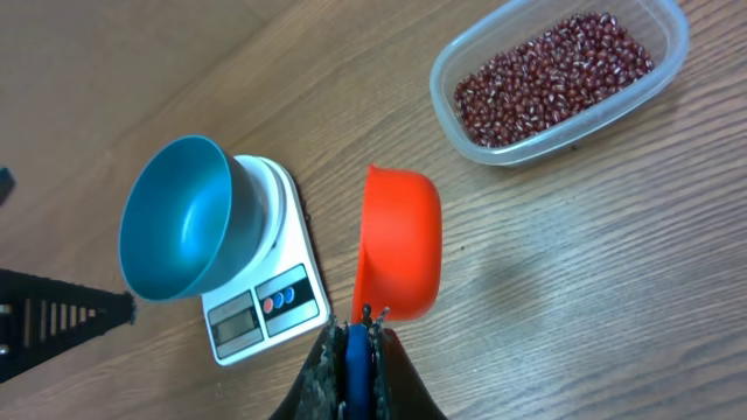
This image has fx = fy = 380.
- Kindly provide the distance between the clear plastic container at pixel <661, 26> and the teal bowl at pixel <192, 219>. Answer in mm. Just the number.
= 464
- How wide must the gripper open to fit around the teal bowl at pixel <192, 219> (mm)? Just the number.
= 166
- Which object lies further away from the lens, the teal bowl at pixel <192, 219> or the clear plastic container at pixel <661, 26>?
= teal bowl
